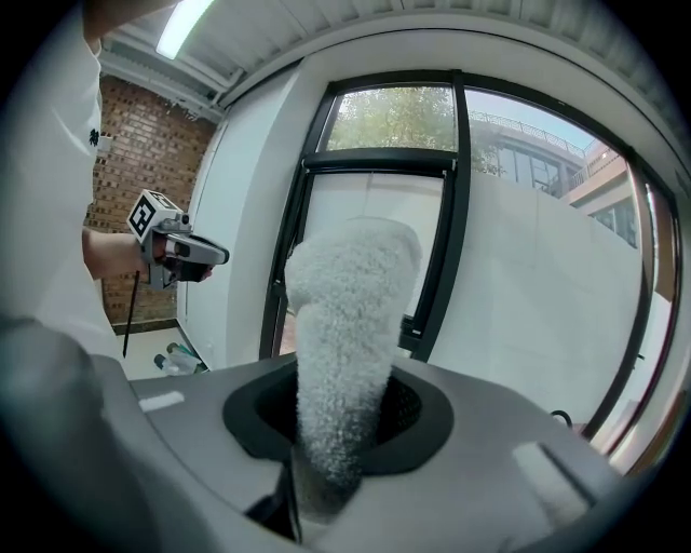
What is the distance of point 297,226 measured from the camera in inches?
36.93

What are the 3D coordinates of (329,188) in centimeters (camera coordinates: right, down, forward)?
(-9.2, -49.3, 88.1)

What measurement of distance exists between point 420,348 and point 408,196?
63.4 cm

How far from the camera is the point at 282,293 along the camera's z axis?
3.011 ft

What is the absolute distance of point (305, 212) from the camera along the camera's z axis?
92.5cm

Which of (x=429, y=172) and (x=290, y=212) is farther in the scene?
(x=290, y=212)

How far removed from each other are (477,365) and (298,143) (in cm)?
143.1

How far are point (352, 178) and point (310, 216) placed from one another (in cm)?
32.5

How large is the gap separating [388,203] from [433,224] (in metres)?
0.230

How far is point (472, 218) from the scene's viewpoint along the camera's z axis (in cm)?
51.4

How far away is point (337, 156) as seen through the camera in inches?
30.08

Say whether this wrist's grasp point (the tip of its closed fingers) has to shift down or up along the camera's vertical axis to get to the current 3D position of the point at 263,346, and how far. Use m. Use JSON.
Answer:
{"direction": "down", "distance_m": 0.427}

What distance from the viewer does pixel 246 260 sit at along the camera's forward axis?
0.762 metres

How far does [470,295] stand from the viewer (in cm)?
51.3

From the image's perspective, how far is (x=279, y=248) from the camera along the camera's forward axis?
3.007ft

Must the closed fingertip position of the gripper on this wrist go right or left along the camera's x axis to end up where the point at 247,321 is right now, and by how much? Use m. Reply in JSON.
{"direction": "left", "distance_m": 0.551}

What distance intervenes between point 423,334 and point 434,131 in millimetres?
959

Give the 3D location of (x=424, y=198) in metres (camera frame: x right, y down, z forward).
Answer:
(0.344, -0.329, 0.635)

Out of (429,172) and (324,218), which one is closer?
(429,172)

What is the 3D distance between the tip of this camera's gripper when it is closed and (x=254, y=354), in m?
1.083

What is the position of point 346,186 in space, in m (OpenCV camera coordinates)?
(0.002, -0.478, 0.832)

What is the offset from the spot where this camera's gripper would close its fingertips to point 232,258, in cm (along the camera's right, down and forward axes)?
(-53.4, -12.5, 58.4)

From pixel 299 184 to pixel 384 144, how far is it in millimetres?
534

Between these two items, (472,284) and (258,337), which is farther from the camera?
(258,337)

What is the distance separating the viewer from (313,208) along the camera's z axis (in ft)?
3.029
